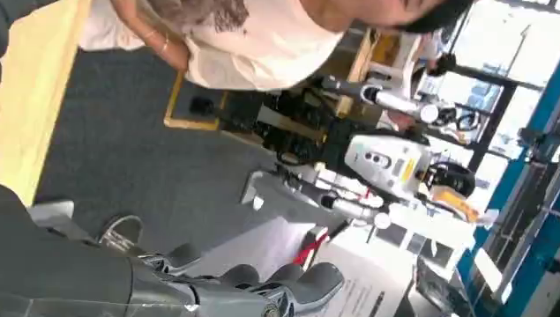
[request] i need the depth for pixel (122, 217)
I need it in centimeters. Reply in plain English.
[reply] Seen from the camera, pixel (122, 217) lies at a depth of 196.3 cm.
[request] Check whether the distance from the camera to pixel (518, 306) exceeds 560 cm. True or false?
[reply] False
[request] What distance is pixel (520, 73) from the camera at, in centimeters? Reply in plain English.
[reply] The distance from the camera to pixel (520, 73) is 519.4 cm.
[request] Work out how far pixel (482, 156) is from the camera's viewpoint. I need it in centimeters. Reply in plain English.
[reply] Pixel (482, 156) lies at roughly 533.2 cm from the camera.
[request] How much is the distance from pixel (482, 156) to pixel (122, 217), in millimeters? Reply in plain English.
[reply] The actual distance between pixel (482, 156) and pixel (122, 217) is close to 4914 mm.
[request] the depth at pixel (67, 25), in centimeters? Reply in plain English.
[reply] Relative to the camera, pixel (67, 25) sits at a depth of 54.9 cm.
